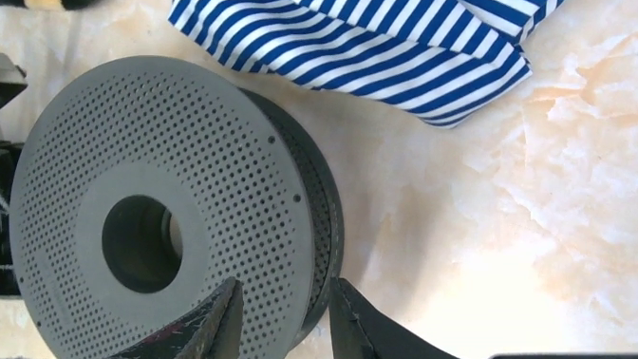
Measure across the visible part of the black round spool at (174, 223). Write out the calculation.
Real size ≈ 20.5 cm
Endpoints: (13, 191), (341, 258)
Apparent size = √((341 - 13)² + (258 - 191)²) = 335 px
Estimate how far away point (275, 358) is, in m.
0.20
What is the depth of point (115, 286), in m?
0.23
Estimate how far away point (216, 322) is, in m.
0.10
